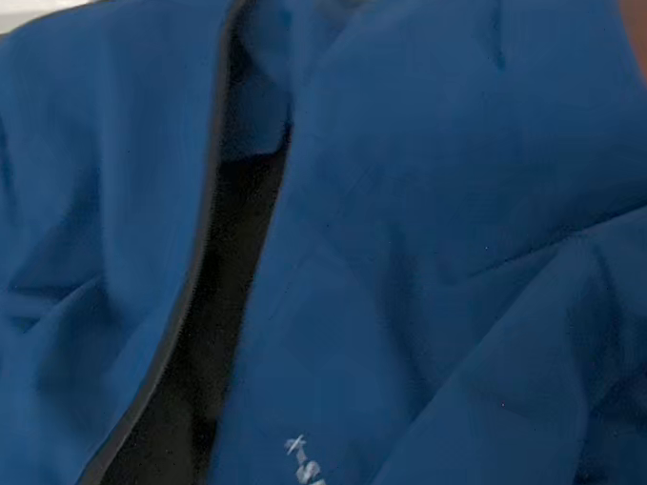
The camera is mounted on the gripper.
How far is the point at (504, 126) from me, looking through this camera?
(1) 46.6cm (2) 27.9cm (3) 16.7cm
(2) 27.9cm
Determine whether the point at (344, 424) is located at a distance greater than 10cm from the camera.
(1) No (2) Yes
(2) Yes
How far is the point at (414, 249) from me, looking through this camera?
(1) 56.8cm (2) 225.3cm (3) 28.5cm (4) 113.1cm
(3) 28.5cm
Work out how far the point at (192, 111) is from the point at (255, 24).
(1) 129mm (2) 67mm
(2) 67mm
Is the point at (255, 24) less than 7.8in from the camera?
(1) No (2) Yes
(1) No
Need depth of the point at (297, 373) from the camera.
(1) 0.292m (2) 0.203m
(1) 0.292m
